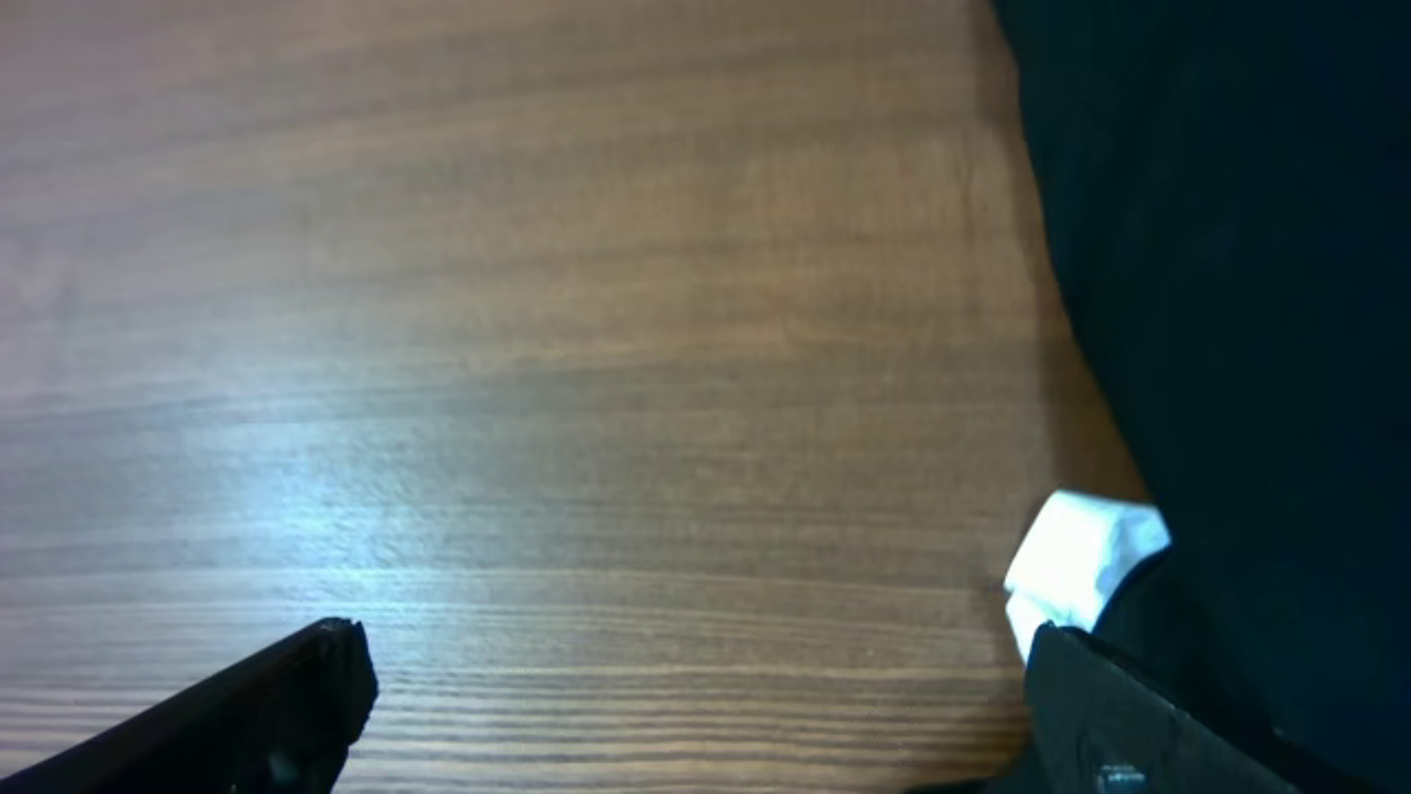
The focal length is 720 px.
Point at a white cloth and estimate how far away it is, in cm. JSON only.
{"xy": [1094, 537], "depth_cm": 24.2}
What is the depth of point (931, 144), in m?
0.32
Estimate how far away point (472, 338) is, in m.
0.32
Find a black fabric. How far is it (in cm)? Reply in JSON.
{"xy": [1218, 111], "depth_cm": 26.3}
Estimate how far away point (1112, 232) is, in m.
0.26
